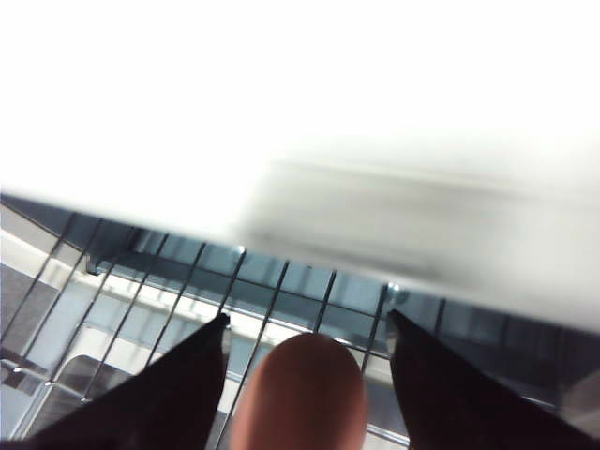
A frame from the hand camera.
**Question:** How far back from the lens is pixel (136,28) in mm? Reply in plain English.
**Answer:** Pixel (136,28) sits 75 mm from the camera.

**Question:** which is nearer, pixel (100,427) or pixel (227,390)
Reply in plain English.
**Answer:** Between pixel (100,427) and pixel (227,390), the one that comes first in depth is pixel (100,427).

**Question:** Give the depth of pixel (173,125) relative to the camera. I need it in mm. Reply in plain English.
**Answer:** Measured from the camera, pixel (173,125) is 66 mm away.

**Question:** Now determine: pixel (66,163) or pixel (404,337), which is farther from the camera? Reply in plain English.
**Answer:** In this photo, of pixel (66,163) and pixel (404,337), the more distant one is pixel (404,337).

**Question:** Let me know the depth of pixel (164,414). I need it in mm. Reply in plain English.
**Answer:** Pixel (164,414) sits 79 mm from the camera.

